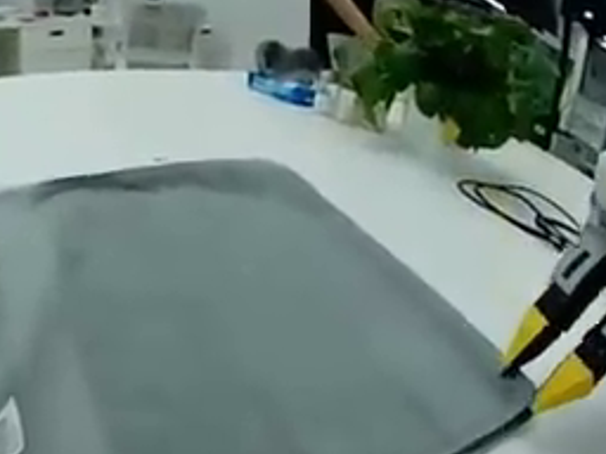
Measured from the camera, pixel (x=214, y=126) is 0.722 m away.
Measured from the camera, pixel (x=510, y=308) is 0.452 m away.
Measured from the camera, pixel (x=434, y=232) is 0.558 m away.
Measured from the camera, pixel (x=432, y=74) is 0.777 m away.
